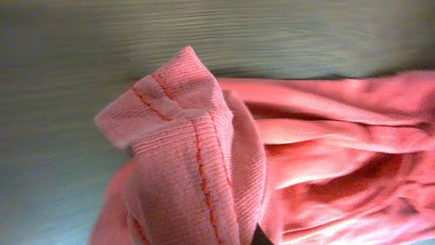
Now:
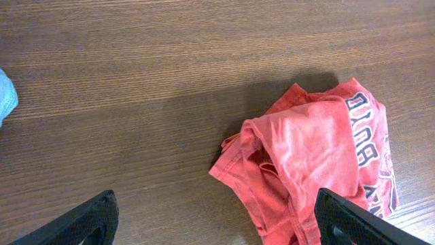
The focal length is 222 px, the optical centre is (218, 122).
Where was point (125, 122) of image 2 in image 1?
[75, 34]
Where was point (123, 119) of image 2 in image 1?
[71, 28]
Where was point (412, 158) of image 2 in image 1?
out of view
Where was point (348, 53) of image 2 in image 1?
out of view
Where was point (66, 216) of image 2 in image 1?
on the gripper
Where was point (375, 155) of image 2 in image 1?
out of view
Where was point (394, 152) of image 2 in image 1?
out of view
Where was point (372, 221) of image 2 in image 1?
on the gripper
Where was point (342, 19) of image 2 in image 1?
out of view
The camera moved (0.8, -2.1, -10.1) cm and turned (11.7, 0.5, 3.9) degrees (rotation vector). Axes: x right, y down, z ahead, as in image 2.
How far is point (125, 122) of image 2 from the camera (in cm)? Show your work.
Match in image 1: (75, 34)
Lens distortion: small
Without the rotation = (75, 34) rotated by (-11.7, -0.5, -3.9) degrees = (76, 92)
Disparity in x = 76 - 125 = -49 px
Pixels from centre = 76 - 218 = -142 px
Depth = (focal length * move right - pixels from centre * move ahead) / disparity = (222 * 0.8 - (-142) * (-10.1)) / (-49) = (177.6 - 1434.2) / (-49) = -1256.6 / (-49) = 25.6 cm
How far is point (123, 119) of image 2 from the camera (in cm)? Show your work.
Match in image 1: (71, 28)
Lens distortion: small
Without the rotation = (71, 28) rotated by (-11.7, -0.5, -3.9) degrees = (72, 87)
Disparity in x = 72 - 123 = -51 px
Pixels from centre = 72 - 218 = -146 px
Depth = (focal length * move right - pixels from centre * move ahead) / disparity = (222 * 0.8 - (-146) * (-10.1)) / (-51) = (177.6 - 1474.6) / (-51) = -1297 / (-51) = 25.4 cm
